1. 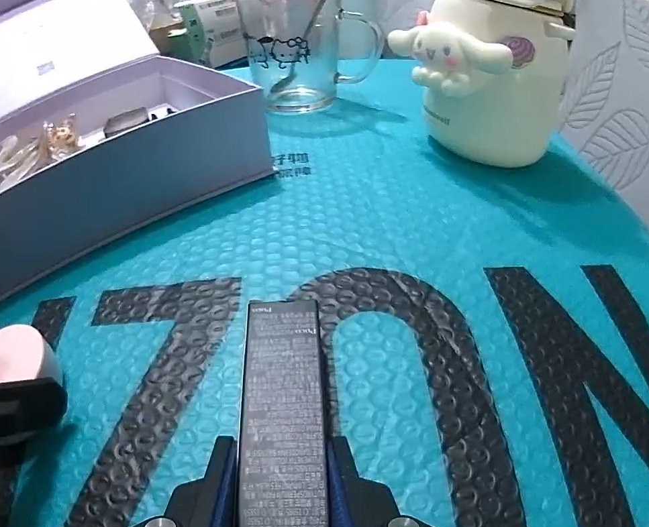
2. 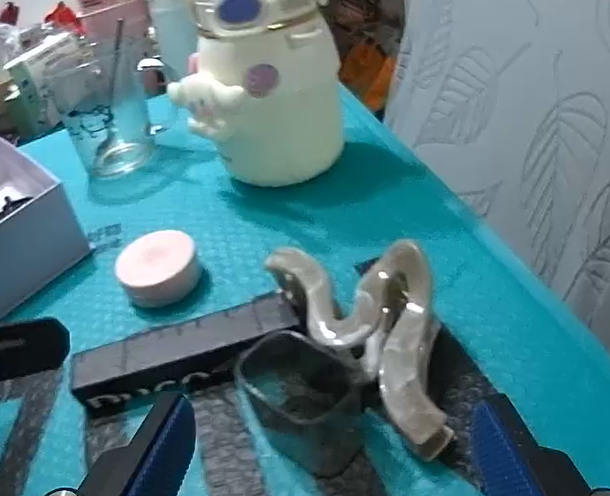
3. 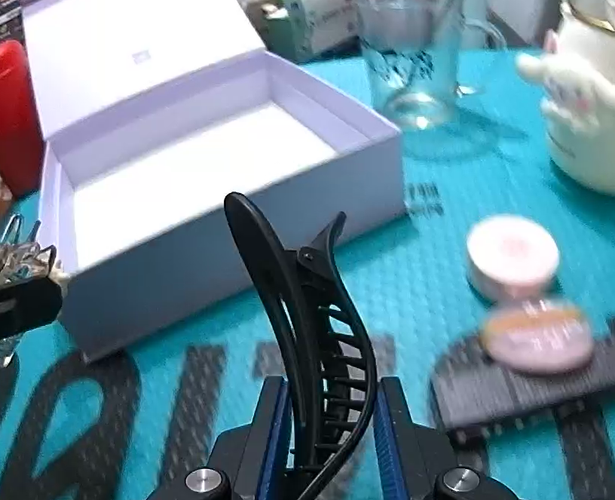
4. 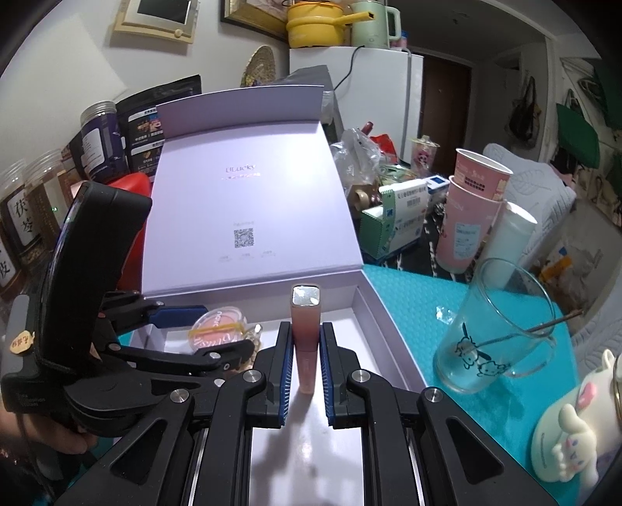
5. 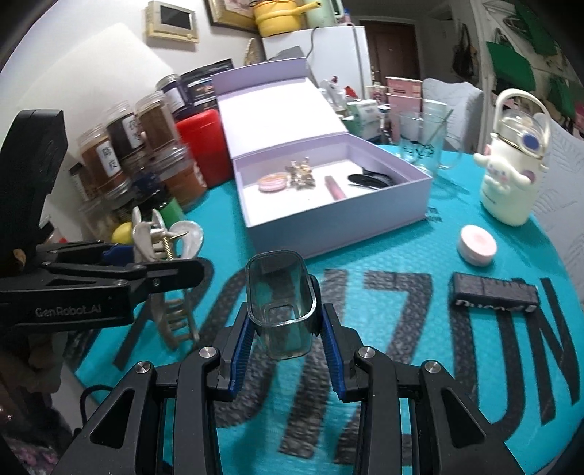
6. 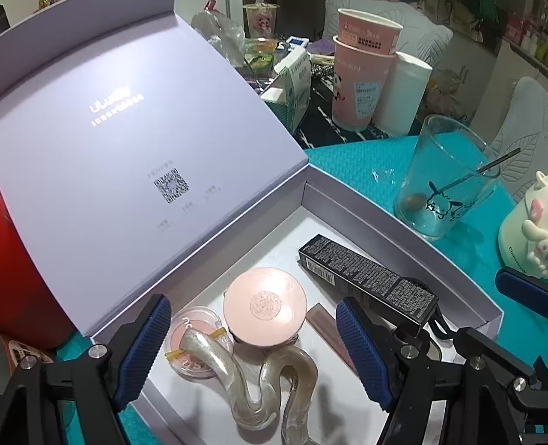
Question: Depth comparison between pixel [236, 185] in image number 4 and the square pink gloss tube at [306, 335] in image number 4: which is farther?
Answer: pixel [236, 185] in image number 4

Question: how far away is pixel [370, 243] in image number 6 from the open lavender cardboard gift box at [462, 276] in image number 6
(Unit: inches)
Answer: about 3.5 inches

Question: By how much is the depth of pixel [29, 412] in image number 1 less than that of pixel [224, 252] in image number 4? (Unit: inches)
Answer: 4.4 inches

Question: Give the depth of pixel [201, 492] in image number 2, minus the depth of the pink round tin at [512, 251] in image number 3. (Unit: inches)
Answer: -1.3 inches

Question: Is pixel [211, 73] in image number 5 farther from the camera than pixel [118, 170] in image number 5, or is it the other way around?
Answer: pixel [211, 73] in image number 5

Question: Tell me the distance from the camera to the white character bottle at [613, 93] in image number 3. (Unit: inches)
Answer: about 8.0 inches

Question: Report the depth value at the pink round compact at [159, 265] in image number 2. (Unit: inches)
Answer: about 11.1 inches

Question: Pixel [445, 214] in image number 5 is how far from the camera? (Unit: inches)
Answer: about 9.9 inches

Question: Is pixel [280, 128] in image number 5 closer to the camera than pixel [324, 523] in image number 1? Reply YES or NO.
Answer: NO

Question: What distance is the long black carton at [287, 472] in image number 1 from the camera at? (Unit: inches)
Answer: about 3.9 inches

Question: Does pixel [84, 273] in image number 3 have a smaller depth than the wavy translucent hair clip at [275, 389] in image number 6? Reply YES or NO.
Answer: NO

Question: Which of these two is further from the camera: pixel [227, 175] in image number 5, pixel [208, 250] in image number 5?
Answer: pixel [227, 175] in image number 5

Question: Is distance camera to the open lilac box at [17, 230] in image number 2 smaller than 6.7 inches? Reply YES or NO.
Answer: NO

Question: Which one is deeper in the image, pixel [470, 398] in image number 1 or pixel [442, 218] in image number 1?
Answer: pixel [442, 218] in image number 1

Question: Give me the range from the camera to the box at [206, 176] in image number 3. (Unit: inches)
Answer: about 14.4 inches

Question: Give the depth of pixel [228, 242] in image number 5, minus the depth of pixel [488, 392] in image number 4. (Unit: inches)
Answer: 4.6 inches

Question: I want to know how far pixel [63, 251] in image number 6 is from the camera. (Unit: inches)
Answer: about 5.0 inches

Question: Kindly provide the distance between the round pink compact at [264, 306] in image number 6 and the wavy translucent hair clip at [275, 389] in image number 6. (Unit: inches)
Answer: about 2.1 inches

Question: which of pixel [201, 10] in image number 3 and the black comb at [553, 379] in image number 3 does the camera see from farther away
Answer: pixel [201, 10] in image number 3

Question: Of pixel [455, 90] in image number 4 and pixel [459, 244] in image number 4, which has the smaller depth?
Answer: pixel [459, 244] in image number 4

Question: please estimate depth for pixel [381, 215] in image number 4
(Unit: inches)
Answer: about 12.1 inches

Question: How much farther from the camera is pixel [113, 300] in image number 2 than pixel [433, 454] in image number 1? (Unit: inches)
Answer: 6.8 inches

